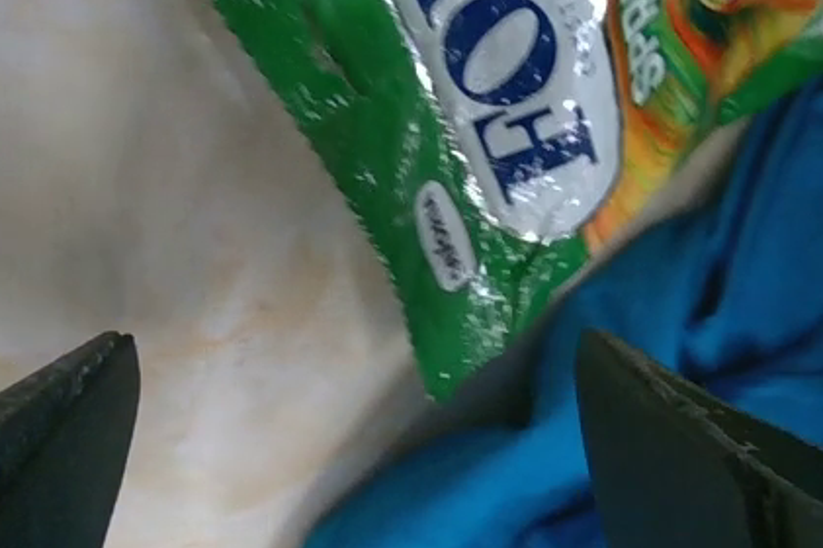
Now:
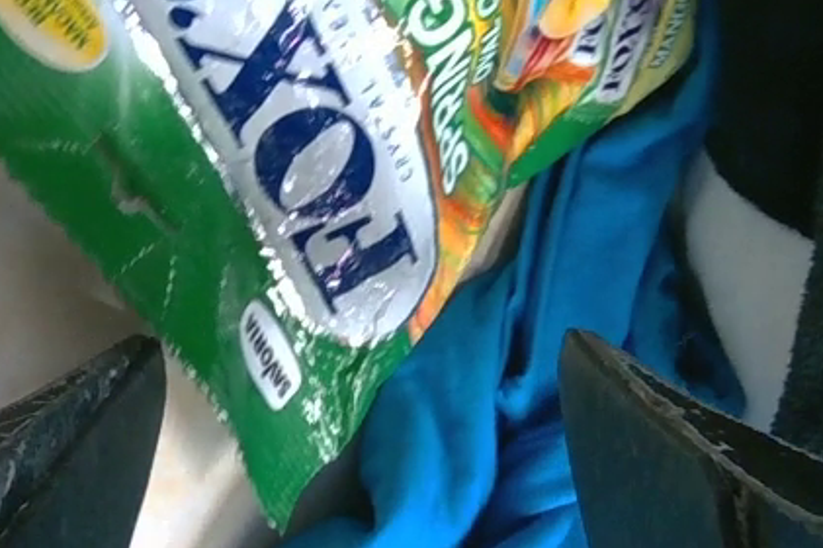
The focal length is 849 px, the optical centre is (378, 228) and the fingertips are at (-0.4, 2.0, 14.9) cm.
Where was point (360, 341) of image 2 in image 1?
[534, 237]
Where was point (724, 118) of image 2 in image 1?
out of view
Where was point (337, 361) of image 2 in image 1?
[509, 253]
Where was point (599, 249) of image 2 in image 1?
[815, 200]
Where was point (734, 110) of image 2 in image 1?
out of view
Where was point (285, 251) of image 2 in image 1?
[465, 134]
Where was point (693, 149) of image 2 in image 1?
out of view
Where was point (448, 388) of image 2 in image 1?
[630, 313]
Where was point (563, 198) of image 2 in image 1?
[782, 144]
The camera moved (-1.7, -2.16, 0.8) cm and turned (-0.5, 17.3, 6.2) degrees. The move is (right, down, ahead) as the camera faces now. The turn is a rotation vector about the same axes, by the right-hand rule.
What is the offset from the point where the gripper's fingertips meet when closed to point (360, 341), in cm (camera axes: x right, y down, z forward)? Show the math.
Match in image 1: (534, 237)
Lens distortion: small
With the camera's turn undone = (534, 237) rotated by (0.5, -17.3, -6.2) degrees = (276, 227)
Parallax in y = 227 - 341 = -114 px
Pixels from centre = 227 - 228 = -1 px
Depth = (focal length · move down - pixels from centre · move ahead) / parallax = (849 · (-2.16) - (-1) · 0.8) / (-114) = (-1833.84 - (-0.8)) / (-114) = -1833.04 / (-114) = 16.1 cm
Right of the camera = (x - centre x) · depth / focal length = (360 - 378) · 16.1 / 849 = -0.3 cm
Down from the camera = (y - centre y) · depth / focal length = (341 - 228) · 16.1 / 849 = 2.1 cm
From the fingertips = (right, down, depth) - fingertips = (-0.3, 2.1, 16.1) - (-0.4, 2.0, 14.9) = (0.1, 0.1, 1.2) cm
Between the fingers? maybe
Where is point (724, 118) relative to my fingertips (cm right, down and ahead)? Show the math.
Match in image 1: out of view, so can't triangulate
Depth ≈ 18.8 cm
Right of the camera = (x - centre x) · depth / focal length = (724 - 378) · 18.8 / 849 = 7.7 cm
Down from the camera = (y - centre y) · depth / focal length = (118 - 228) · 18.8 / 849 = -2.4 cm
From the fingertips = (right, down, depth) - fingertips = (7.7, -2.4, 18.8) - (-0.4, 2.0, 14.9) = (8.1, -4.4, 3.9) cm
Between the fingers? no
